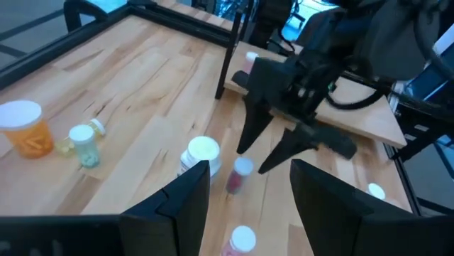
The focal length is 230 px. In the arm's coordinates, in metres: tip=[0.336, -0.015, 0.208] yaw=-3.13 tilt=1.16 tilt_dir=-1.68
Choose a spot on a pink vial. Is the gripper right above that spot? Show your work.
Pink vial: pixel (240, 245)
Where the gripper would land: below the image
Gap right in the image ≈ 0.042 m
Gap up in the image ≈ 0.021 m
Image right, in the arm's axes = (cos(yaw), sin(yaw)) = (cos(-3.13), sin(-3.13)) = (-1.000, -0.012)
Image up, in the arm's axes = (-sin(yaw), cos(yaw)) = (0.012, -1.000)
Move = gap right × image right + gap up × image up = 0.042 × (-1.000, -0.012) + 0.021 × (0.012, -1.000) = (-0.042, -0.022) m
New position = tip + move = (0.336, -0.015) + (-0.042, -0.022) = (0.294, -0.037) m
Distance to move = √((-0.042)² + (-0.022)²) = 0.047 m
Lined up (within 0.02 m)? 0.047 ≥ 0.02, so no
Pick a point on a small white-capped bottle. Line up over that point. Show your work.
Small white-capped bottle: pixel (82, 131)
Where the gripper would land: below the image
Gap right in the image ≈ -0.155 m
Gap up in the image ≈ 0.132 m
Image right, in the arm's axes = (cos(yaw), sin(yaw)) = (cos(-3.13), sin(-3.13)) = (-1.000, -0.012)
Image up, in the arm's axes = (-sin(yaw), cos(yaw)) = (0.012, -1.000)
Move = gap right × image right + gap up × image up = -0.155 × (-1.000, -0.012) + 0.132 × (0.012, -1.000) = (0.157, -0.130) m
New position = tip + move = (0.336, -0.015) + (0.157, -0.130) = (0.493, -0.145) m
Distance to move = √(0.157² + (-0.130)²) = 0.204 m
Lined up before the move (within 0.02 m)? 0.204 ≥ 0.02, so no
